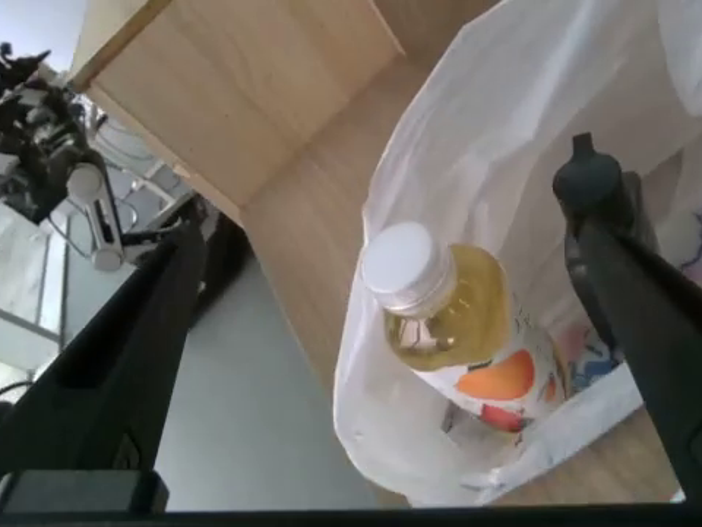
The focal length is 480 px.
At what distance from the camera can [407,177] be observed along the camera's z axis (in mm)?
256

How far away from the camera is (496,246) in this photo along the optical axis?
0.299 metres

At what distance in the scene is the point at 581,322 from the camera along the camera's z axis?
316 millimetres

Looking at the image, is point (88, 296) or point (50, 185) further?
point (88, 296)

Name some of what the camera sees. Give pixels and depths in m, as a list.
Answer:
- bag (471,132): 0.253 m
- pump bottle (591,174): 0.233 m
- yellow bottle (436,316): 0.232 m

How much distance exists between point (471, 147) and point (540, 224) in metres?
0.091

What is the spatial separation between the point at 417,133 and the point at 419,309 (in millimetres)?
95

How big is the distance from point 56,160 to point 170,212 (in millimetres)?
552

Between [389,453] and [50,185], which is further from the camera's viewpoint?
[50,185]

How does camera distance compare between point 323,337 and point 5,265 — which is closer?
point 323,337

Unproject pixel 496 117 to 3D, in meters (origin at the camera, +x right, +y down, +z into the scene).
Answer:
(0.077, -0.077, 0.251)

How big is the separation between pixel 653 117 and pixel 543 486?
9.22 inches

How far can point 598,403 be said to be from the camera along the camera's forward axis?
0.840 ft

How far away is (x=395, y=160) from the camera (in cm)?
25.9

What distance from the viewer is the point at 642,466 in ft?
0.849

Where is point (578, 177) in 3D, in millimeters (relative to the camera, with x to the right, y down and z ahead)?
(113, -43, 236)

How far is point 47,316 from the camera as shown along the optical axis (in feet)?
8.116

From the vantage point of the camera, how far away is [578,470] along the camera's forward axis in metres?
0.275
